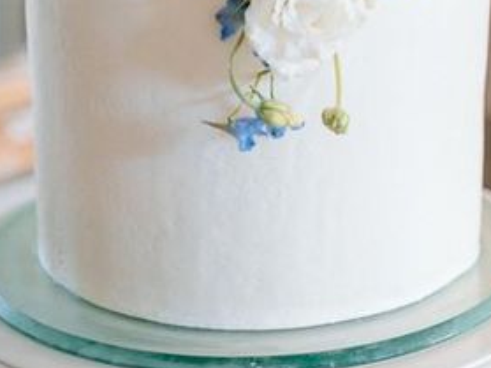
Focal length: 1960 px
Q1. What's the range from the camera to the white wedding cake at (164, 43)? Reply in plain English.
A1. 34.5 inches from the camera.

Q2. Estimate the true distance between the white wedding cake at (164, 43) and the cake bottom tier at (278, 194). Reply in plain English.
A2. Just about 3.4 inches.

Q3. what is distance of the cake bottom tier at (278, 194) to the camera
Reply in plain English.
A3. Approximately 34.7 inches.

